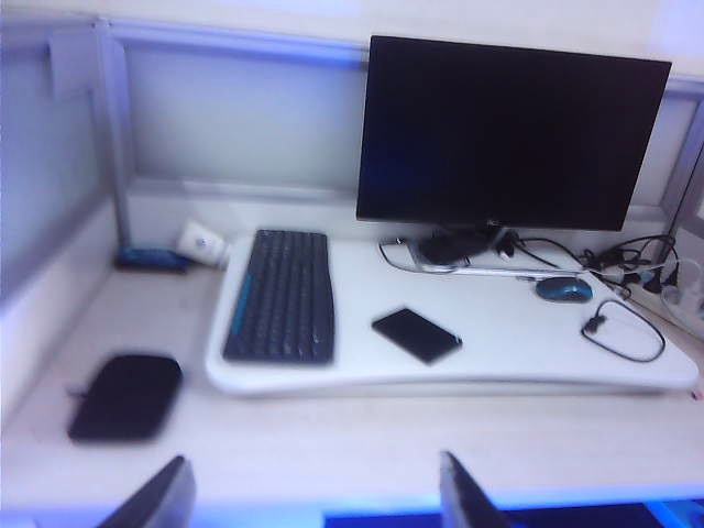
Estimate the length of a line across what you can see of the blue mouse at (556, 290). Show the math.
Physical size: about 9.6 cm
Endpoints: (536, 290), (592, 290)
Size in pixels = 592 - 536 = 56 px
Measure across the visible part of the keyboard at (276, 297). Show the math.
Physical size: about 14.5 cm
Endpoints: (238, 295), (333, 300)
Size in pixels = sqrt((333 - 238)^2 + (300 - 295)^2) = 95 px
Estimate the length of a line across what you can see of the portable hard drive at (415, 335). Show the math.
Physical size: about 11.6 cm
Endpoints: (384, 317), (448, 354)
Size in pixels = sqrt((448 - 384)^2 + (354 - 317)^2) = 74 px
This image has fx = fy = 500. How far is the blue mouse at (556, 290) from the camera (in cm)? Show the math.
Distance from the camera = focal length * physical size / size in pixels = 500 * 9.6 / 56 = 85.7 cm
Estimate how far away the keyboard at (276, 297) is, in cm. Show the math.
Distance from the camera = focal length * physical size / size in pixels = 500 * 14.5 / 95 = 76.3 cm
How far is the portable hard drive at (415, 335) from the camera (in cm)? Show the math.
Distance from the camera = focal length * physical size / size in pixels = 500 * 11.6 / 74 = 78.4 cm
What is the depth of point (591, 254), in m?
1.14
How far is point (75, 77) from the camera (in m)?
0.74
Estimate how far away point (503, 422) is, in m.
0.69
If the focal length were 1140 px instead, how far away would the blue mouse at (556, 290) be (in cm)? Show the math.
Distance from the camera = focal length * physical size / size in pixels = 1140 * 9.6 / 56 = 195.4 cm
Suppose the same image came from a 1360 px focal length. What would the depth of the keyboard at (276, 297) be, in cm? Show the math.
Distance from the camera = focal length * physical size / size in pixels = 1360 * 14.5 / 95 = 207.6 cm
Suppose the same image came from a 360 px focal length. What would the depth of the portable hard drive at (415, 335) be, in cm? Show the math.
Distance from the camera = focal length * physical size / size in pixels = 360 * 11.6 / 74 = 56.4 cm
